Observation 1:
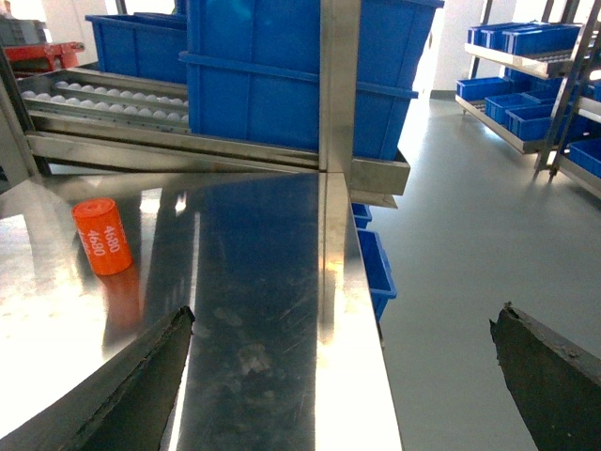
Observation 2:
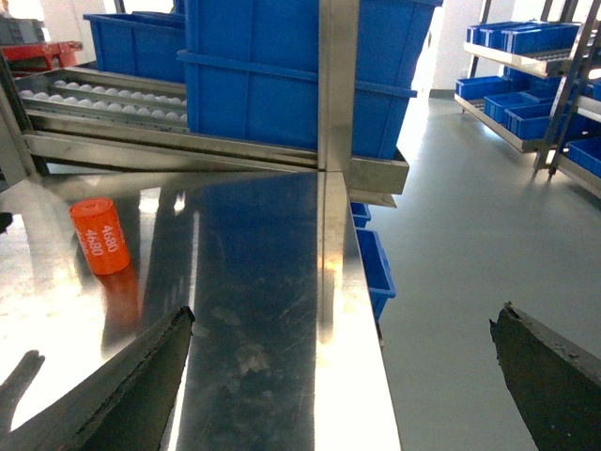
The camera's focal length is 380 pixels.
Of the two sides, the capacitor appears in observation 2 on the left.
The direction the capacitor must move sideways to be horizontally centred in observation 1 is right.
